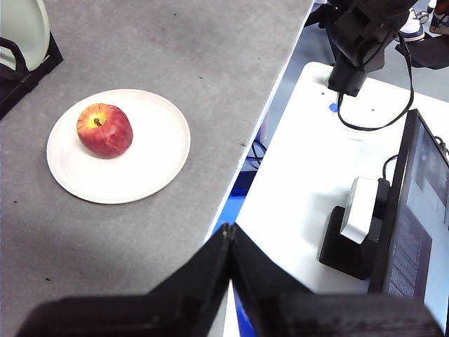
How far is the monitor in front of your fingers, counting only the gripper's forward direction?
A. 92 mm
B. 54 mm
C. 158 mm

C. 158 mm

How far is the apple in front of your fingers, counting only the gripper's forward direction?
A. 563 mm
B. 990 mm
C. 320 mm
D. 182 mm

C. 320 mm

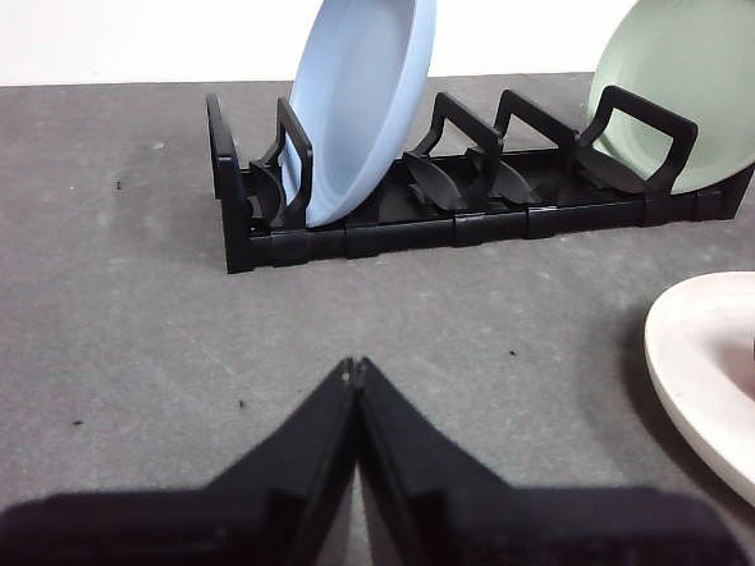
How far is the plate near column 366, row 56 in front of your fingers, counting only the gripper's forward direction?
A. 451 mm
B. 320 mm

B. 320 mm

